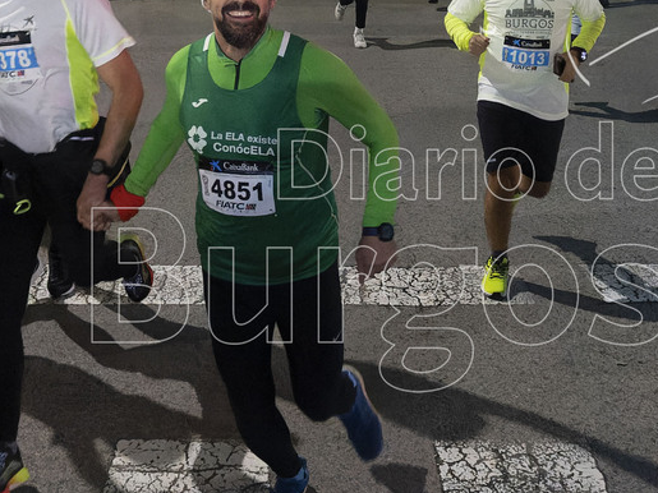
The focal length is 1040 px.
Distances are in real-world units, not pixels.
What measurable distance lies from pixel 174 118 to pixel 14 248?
2.86ft

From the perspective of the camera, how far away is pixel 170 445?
4.42m

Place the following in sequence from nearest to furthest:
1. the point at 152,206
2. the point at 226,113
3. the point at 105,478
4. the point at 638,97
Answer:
the point at 226,113 → the point at 105,478 → the point at 152,206 → the point at 638,97

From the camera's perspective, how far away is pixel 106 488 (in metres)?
4.13

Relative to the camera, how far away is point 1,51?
3.98 meters

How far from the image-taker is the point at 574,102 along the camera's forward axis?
32.6ft

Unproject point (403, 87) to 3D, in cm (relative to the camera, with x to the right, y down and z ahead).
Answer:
(74, -159, 1030)

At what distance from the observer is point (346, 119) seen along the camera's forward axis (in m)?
3.46

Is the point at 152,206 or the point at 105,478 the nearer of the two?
the point at 105,478

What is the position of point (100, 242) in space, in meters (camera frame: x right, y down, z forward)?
(-1.02, -0.03, 4.87)

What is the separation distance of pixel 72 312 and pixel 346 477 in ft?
7.14

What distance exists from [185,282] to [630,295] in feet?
8.23

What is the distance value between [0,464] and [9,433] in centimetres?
11

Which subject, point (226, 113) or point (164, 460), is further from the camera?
point (164, 460)

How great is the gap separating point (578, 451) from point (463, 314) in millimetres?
1425

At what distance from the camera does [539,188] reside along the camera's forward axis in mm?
5790

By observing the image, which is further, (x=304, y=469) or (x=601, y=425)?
(x=601, y=425)

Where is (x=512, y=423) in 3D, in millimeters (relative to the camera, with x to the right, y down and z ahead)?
(795, 754, 4518)

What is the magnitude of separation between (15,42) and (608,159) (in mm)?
5468

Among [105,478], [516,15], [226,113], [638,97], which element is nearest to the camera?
[226,113]

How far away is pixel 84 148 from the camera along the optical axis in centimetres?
405

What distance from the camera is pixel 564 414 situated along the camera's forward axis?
4.58 meters

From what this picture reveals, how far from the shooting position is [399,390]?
4823mm
